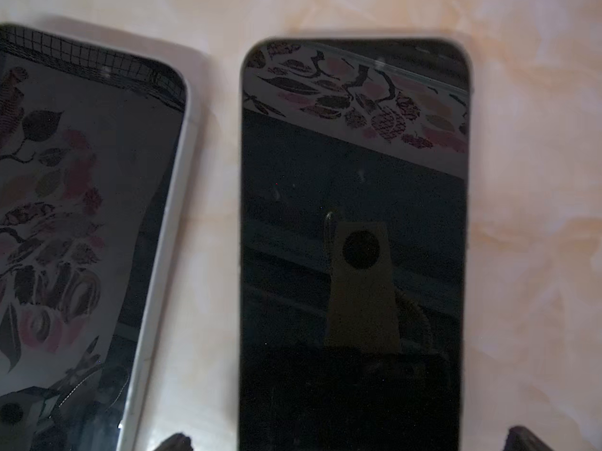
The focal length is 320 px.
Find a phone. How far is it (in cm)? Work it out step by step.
Position in the image: (356, 110)
Opposite edges: (240, 288), (463, 291)
Apparent size = sqrt((463 - 240)^2 + (291 - 288)^2) = 223 px
Actual size ≈ 6.9 cm
Depth = focal length * actual size / apparent size = 320 * 6.9 / 223 = 9.9 cm
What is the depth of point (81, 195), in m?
0.101
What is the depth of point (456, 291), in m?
0.099
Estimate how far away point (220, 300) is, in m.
0.109
